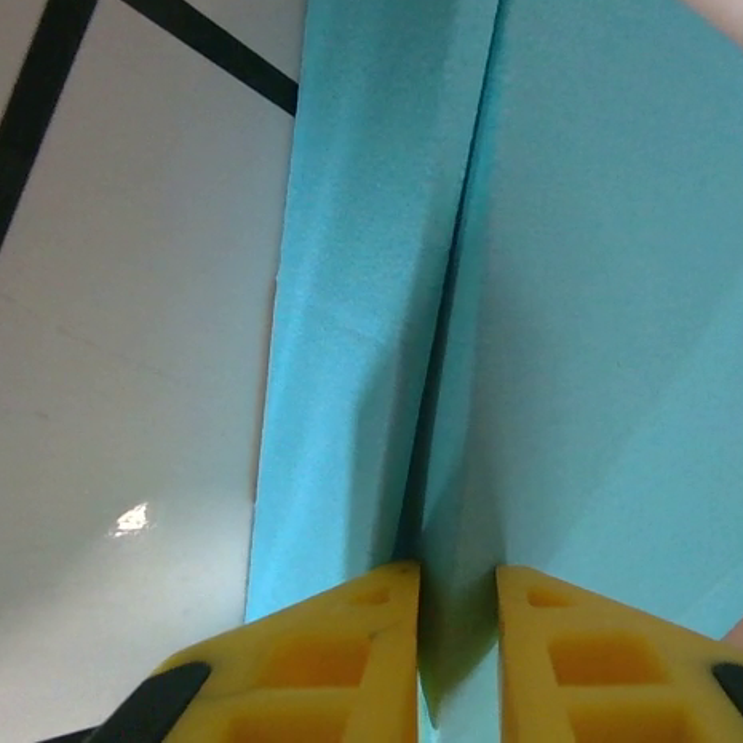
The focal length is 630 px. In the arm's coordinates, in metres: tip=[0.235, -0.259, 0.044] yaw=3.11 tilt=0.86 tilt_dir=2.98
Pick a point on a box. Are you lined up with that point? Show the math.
Box: pixel (639, 296)
Spot straight below the gripper: (454, 593)
Gap right in the image: about 0.061 m
Gap up in the image: about 0.024 m
Image right, in the arm's axes = (cos(yaw), sin(yaw)) = (cos(3.11), sin(3.11)) = (-1.000, 0.032)
Image up, in the arm's axes = (-sin(yaw), cos(yaw)) = (-0.032, -1.000)
Move = gap right * image right + gap up * image up = 0.061 * (-1.000, 0.032) + 0.024 * (-0.032, -1.000) = (-0.062, -0.022) m
Target = tip + move = (0.235, -0.259) + (-0.062, -0.022) = (0.173, -0.281) m
Distance to move = sqrt((-0.062)^2 + (-0.022)^2) = 0.066 m
Lined up (within 0.02 m)? 0.066 >= 0.02, so no
